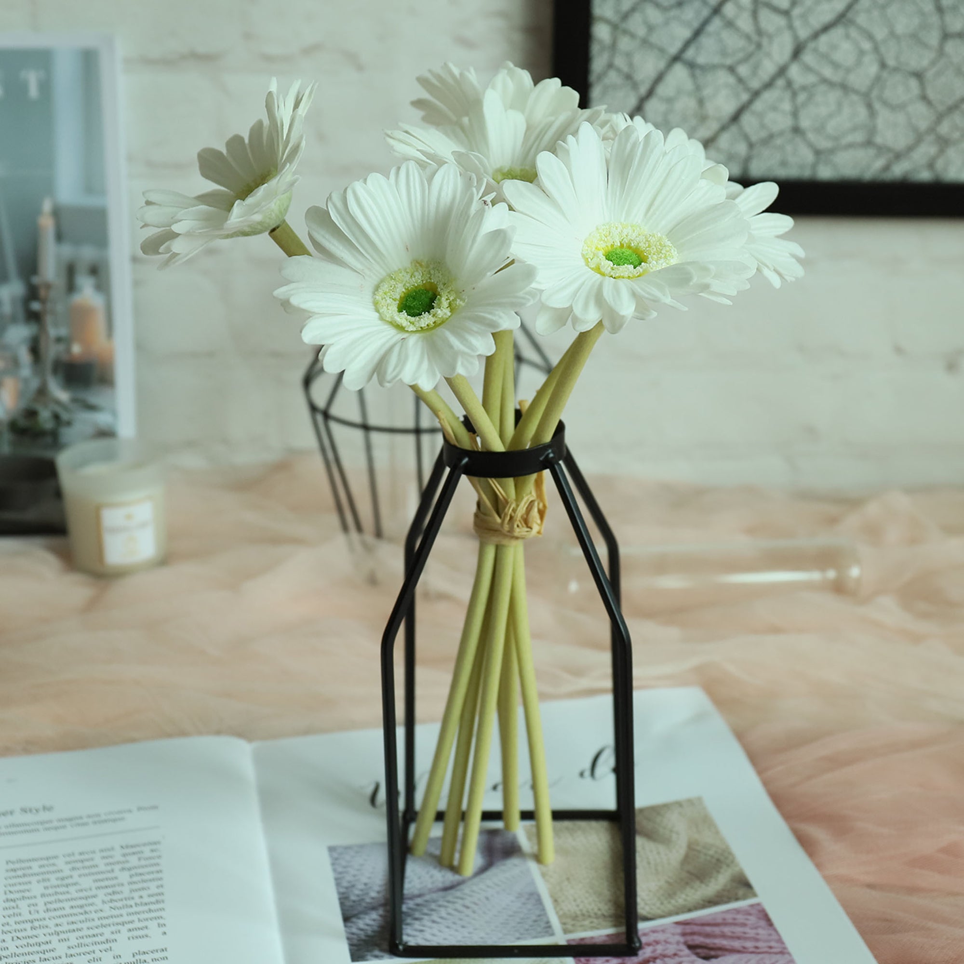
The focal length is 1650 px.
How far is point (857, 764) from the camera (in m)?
0.776
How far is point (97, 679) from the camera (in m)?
0.820
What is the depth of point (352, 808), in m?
0.743
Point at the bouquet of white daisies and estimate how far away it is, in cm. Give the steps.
Pixel: (461, 306)
Opposite edges: (467, 873), (473, 75)
Span in the image = sqrt((473 - 467)^2 + (873 - 75)^2) = 798 px
Physical span ≈ 27.9 cm
Depth = focal length * physical span / span in the image = 1650 * 27.9 / 798 = 57.7 cm
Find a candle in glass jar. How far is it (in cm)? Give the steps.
Pixel: (113, 506)
Opposite edges: (96, 438), (128, 571)
Span in the image = sqrt((128 - 96)^2 + (571 - 438)^2) = 137 px
Physical span ≈ 7.8 cm
Depth = focal length * physical span / span in the image = 1650 * 7.8 / 137 = 93.9 cm
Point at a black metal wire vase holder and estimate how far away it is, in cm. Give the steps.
Pixel: (621, 684)
Opposite edges: (505, 453), (505, 954)
Span in the image = 954 - 453 = 501 px
Physical span ≈ 19.6 cm
Depth = focal length * physical span / span in the image = 1650 * 19.6 / 501 = 64.6 cm
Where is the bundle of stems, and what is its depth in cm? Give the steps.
Pixel: (492, 602)
Opposite edges: (468, 872), (497, 332)
Span in the image = sqrt((497 - 468)^2 + (872 - 332)^2) = 541 px
Physical span ≈ 21.4 cm
Depth = focal length * physical span / span in the image = 1650 * 21.4 / 541 = 65.3 cm
